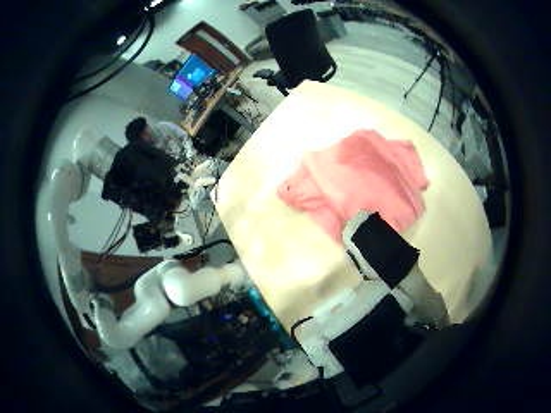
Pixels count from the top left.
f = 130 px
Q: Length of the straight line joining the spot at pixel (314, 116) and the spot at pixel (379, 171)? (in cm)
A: 31.1
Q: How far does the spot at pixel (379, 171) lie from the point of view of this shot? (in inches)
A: 8.8
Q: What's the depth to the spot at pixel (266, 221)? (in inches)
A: 17.2
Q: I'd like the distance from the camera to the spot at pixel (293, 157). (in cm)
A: 41.9
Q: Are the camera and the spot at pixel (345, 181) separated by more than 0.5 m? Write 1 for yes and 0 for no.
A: 0
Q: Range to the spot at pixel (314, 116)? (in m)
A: 0.399
